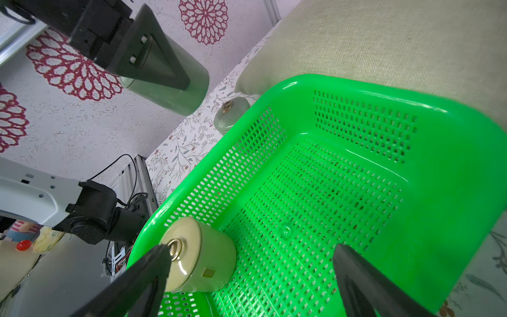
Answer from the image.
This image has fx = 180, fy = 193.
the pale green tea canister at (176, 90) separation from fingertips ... 0.201 metres
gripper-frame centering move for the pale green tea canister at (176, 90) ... Left 0.095 metres, up 0.057 metres
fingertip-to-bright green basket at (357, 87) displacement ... Right 0.130 metres, up 0.059 metres, forward 0.171 metres
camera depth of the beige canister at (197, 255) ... 0.207 metres
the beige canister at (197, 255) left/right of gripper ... Left
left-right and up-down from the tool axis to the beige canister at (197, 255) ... Left 0.064 metres, down 0.103 metres
